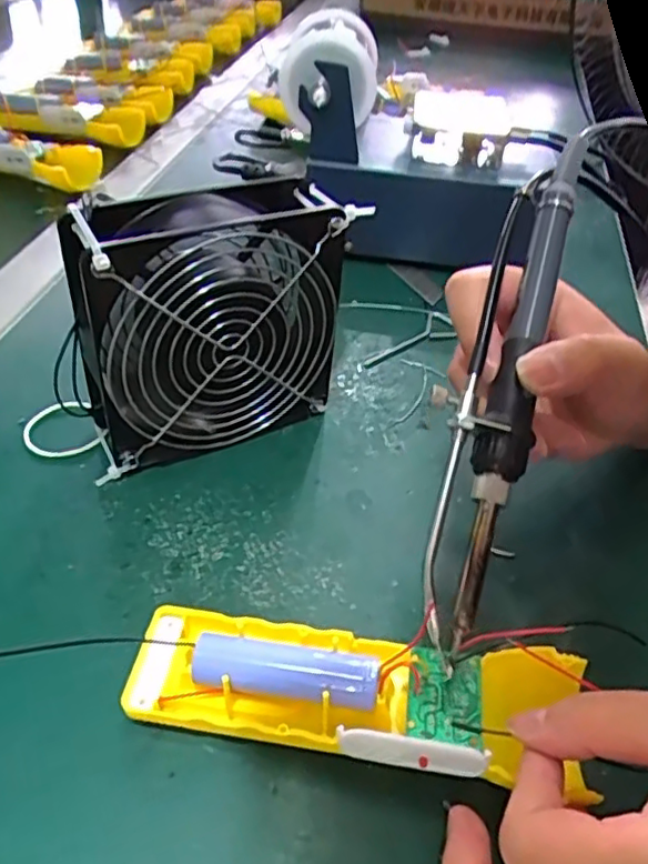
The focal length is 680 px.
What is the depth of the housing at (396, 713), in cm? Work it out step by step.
Endpoints: (140, 645), (577, 693)
Physical size ~ 15.9 cm
Size in pixels = sqrt((577 - 140)**2 + (693 - 645)**2) = 440 px
Distance = focal length * physical size / size in pixels = 680 * 15.9 / 440 = 24.6 cm
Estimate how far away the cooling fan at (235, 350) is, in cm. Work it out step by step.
Endpoints: (61, 217), (373, 215)
Physical size ~ 15.2 cm
Size in pixels = sqrt((373 - 61)**2 + (217 - 215)**2) = 312 px
Distance = focal length * physical size / size in pixels = 680 * 15.2 / 312 = 33.1 cm
